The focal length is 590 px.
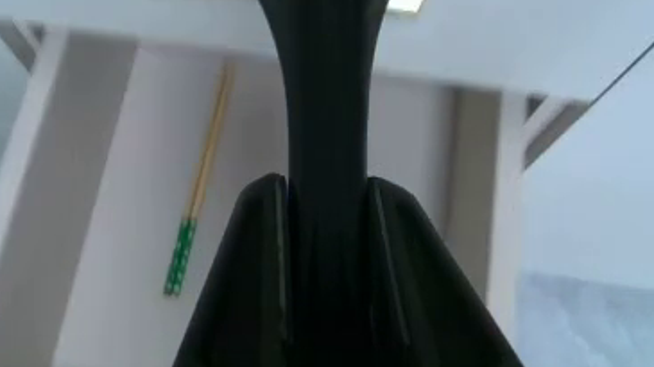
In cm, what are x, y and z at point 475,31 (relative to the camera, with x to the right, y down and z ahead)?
(7.5, -7.7, 30.8)

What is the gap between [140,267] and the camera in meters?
0.474

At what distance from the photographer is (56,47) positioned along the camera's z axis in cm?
38.2

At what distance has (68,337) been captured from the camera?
0.460 m

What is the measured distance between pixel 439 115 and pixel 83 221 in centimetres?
31.7

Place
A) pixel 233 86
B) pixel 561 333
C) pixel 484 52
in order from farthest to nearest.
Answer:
pixel 561 333 > pixel 233 86 > pixel 484 52

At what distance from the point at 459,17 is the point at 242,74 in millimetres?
273

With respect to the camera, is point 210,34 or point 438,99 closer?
point 210,34

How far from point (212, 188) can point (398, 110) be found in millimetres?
177

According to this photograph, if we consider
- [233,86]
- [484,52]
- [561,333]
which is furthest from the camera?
[561,333]

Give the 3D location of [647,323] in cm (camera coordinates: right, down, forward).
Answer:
(44.2, 19.5, 83.7)

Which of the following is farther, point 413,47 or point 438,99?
point 438,99

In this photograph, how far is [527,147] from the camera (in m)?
0.450

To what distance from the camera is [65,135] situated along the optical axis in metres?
0.410

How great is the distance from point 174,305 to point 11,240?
14.9 cm

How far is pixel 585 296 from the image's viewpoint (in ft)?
2.766

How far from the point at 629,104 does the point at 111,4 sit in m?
0.303

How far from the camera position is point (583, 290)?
0.846m

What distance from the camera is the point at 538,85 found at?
0.349 metres

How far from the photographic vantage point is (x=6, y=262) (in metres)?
0.353

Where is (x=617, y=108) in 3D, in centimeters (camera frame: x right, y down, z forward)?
(17.2, -4.5, 36.6)

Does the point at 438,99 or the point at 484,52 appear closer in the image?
the point at 484,52

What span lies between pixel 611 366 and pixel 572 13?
0.683 metres
